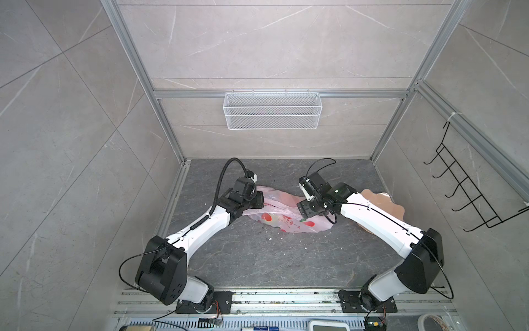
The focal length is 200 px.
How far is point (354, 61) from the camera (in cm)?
84.5
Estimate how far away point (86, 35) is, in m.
0.62
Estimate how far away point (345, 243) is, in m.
0.90
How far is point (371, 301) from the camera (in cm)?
64.9
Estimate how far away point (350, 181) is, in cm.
113.0
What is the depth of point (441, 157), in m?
0.79
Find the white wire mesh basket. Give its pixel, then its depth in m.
(286, 105), 0.938 m
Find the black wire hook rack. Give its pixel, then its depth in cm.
(491, 219), 59.2 cm
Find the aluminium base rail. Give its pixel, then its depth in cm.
(247, 304), 75.8 cm
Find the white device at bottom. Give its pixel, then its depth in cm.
(313, 325), 66.7 cm
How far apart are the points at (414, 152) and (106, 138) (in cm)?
127.9
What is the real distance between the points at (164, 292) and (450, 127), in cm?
104.0
